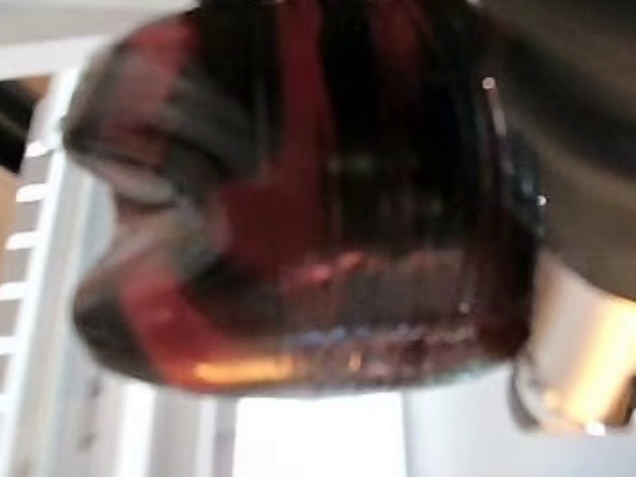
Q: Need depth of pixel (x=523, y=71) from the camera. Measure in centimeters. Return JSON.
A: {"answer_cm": 6}
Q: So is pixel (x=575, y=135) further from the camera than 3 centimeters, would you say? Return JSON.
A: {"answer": true}
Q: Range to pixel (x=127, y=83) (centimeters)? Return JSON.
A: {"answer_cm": 10}
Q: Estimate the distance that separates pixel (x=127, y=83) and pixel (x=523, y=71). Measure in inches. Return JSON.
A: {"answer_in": 3}
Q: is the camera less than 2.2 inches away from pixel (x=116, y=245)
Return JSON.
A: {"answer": false}
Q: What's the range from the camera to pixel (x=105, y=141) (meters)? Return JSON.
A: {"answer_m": 0.10}
